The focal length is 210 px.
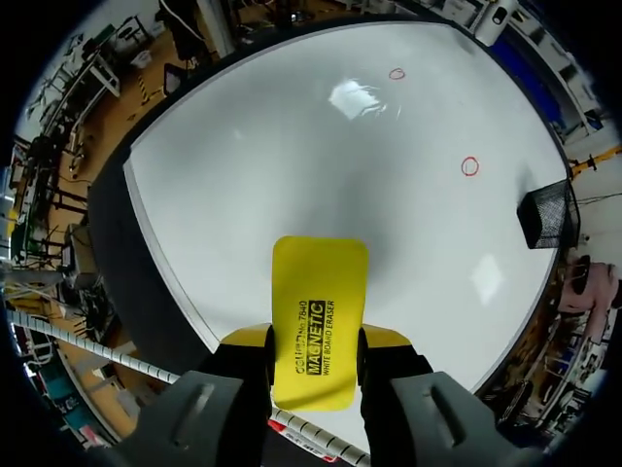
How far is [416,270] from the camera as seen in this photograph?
17.7 centimetres

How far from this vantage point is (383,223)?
7.11 inches

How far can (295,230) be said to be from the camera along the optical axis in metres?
0.179

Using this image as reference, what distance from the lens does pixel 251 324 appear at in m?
0.169

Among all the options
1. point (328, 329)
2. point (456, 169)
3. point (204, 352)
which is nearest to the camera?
point (328, 329)

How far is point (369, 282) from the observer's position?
0.175 m

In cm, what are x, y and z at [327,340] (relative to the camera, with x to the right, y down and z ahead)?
(0.5, 4.9, 9.0)

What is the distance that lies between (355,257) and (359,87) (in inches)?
8.61

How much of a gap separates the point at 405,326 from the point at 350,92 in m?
0.260

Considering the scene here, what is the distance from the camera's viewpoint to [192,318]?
6.61 inches

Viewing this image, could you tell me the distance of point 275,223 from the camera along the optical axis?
0.179 meters

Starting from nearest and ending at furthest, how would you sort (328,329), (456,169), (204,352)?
(328,329)
(204,352)
(456,169)

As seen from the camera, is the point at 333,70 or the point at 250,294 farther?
the point at 333,70

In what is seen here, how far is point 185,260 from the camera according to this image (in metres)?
0.174

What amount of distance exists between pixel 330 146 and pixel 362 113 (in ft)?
0.198

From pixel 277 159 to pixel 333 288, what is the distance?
0.142 m

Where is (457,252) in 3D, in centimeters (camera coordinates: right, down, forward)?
(14.9, 1.5, 17.9)

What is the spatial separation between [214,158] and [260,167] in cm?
5.6

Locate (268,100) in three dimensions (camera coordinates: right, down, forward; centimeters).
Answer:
(-5.4, -15.7, 19.1)

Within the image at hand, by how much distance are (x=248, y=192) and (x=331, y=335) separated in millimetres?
146

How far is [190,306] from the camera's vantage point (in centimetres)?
16.9

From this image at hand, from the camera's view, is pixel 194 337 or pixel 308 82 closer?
pixel 194 337
